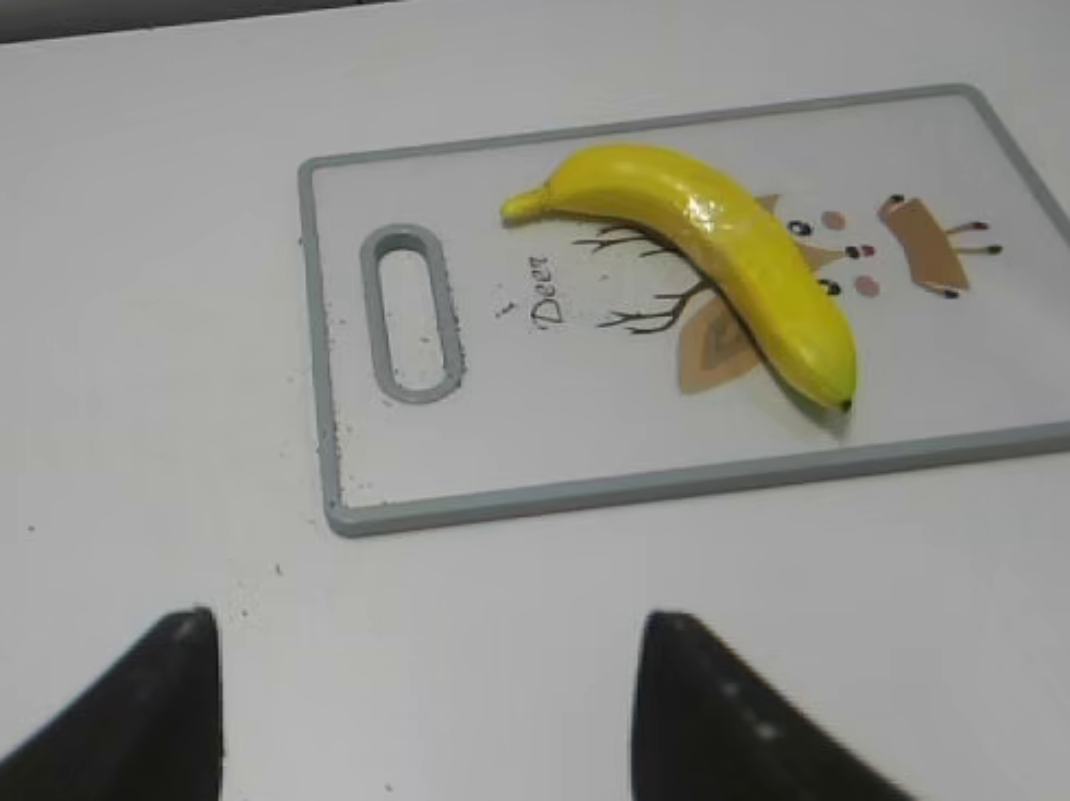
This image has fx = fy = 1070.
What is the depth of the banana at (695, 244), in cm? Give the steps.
Physical size ≈ 15.9 cm
Endpoints: (559, 166), (852, 336)
Apparent size = √((852 - 559)² + (336 - 166)²) = 339 px
Depth = focal length · physical size / apparent size = 1070 · 15.9 / 339 = 50.2 cm
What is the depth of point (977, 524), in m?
0.420
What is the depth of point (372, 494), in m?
0.443
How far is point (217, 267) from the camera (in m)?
0.532
